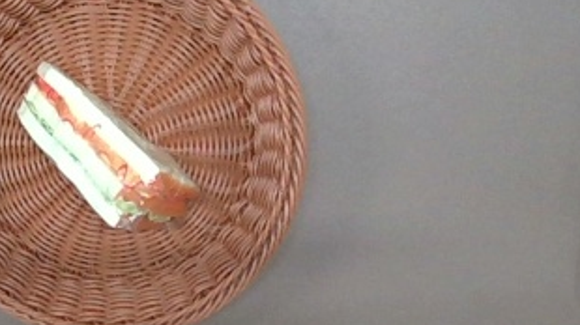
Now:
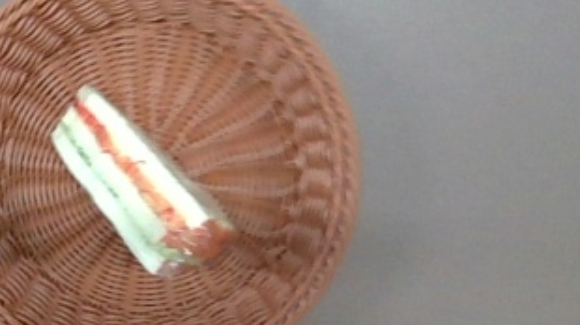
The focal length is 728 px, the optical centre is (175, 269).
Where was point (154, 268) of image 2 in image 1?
[114, 222]
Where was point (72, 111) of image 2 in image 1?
[33, 87]
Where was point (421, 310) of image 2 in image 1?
[385, 252]
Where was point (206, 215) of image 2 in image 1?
[159, 169]
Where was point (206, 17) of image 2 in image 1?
out of view
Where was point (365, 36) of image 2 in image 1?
out of view
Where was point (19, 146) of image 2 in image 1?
out of view
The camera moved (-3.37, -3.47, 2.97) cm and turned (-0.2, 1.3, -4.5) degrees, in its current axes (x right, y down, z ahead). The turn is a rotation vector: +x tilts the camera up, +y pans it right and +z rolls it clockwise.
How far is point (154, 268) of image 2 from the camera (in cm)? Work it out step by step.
In image 1: (114, 222)
Lens distortion: small
Corrected for the turn = (114, 222) rotated by (0.2, -1.3, 4.5) degrees = (101, 214)
Disparity in y = 214 - 268 = -54 px
Pixels from centre = 214 - 269 = -55 px
Depth = (focal length * move down - pixels from centre * move ahead) / disparity = (728 * (-3.47) - (-55) * 2.97) / (-54) = (-2526.16 - (-163.35)) / (-54) = -2362.81 / (-54) = 43.8 cm
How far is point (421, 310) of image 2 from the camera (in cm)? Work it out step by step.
In image 1: (385, 252)
Lens distortion: small
Corrected for the turn = (385, 252) rotated by (0.2, -1.3, 4.5) degrees = (368, 265)
Disparity in x = 368 - 421 = -53 px
Pixels from centre = 368 - 175 = 193 px
Depth = (focal length * move right - pixels from centre * move ahead) / disparity = (728 * (-3.37) - 193 * 2.97) / (-53) = (-2453.36 - 573.21) / (-53) = -3026.57 / (-53) = 57.1 cm
